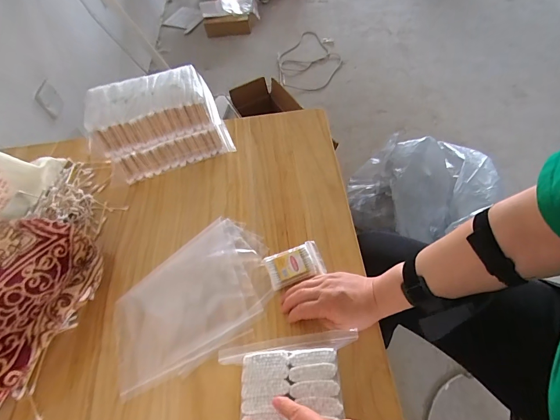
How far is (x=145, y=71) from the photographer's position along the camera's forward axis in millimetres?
1264

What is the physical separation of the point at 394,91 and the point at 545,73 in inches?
28.57

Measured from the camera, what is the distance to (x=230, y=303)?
0.548 metres

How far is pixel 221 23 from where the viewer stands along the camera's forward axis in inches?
63.39

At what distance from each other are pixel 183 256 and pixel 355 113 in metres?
1.126

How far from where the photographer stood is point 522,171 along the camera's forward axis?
1.170 metres

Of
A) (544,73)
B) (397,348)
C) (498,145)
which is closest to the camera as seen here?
(397,348)

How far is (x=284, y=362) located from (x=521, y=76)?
1.713m

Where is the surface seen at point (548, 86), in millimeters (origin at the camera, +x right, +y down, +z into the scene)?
(1223, -561, 1353)

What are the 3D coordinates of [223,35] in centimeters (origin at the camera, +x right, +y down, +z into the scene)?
(-28.2, -89.4, 168.7)

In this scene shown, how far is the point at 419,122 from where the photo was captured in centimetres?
135.6

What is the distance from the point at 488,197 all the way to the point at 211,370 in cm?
86.8

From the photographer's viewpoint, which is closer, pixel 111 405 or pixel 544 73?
pixel 111 405

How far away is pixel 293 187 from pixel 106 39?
916 mm

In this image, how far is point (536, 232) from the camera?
0.318 metres

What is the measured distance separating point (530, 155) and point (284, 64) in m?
1.160

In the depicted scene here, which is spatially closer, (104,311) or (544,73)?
(104,311)

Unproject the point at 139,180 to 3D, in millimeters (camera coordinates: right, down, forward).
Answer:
(-274, -62, 698)

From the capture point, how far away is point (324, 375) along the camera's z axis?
1.349 ft

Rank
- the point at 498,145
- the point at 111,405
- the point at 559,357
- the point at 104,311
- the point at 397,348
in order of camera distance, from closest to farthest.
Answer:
the point at 559,357, the point at 111,405, the point at 104,311, the point at 397,348, the point at 498,145

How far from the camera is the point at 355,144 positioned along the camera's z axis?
53.99 inches

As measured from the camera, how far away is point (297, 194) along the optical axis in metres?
0.650

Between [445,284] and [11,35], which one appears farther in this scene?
[11,35]
